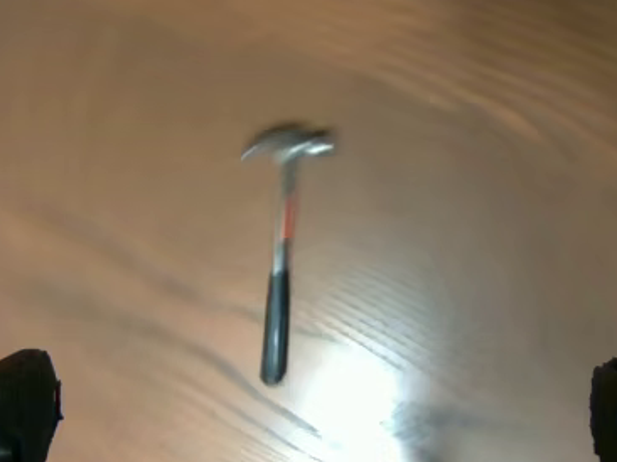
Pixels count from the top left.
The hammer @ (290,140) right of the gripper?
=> No
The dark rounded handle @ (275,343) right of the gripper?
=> No
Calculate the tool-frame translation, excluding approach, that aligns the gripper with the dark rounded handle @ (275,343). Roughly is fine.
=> Left: 4 cm / down: 20 cm
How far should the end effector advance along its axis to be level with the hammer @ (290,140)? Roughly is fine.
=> 31 cm
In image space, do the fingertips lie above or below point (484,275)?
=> Below
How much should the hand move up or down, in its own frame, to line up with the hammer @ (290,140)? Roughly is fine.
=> Down: 7 cm
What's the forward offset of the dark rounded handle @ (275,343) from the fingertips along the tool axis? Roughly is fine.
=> 24 cm
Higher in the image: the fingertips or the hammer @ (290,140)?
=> The hammer @ (290,140)
